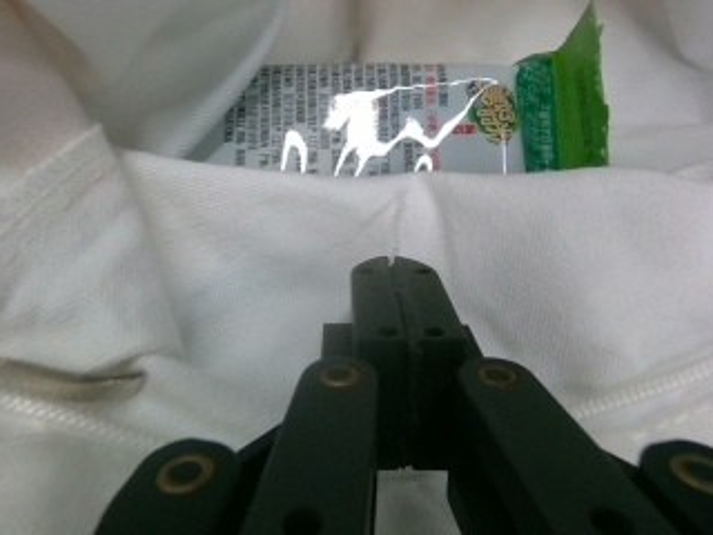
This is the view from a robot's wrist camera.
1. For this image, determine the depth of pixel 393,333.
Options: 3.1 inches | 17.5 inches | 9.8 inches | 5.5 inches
3.1 inches
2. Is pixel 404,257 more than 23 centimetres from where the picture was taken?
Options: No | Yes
No
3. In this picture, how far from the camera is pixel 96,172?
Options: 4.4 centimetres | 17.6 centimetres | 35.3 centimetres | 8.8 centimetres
8.8 centimetres
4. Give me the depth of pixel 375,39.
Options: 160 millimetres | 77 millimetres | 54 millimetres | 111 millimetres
160 millimetres
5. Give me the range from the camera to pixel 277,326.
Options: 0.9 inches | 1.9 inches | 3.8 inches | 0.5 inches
3.8 inches
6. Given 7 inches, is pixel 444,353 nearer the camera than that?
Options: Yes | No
Yes
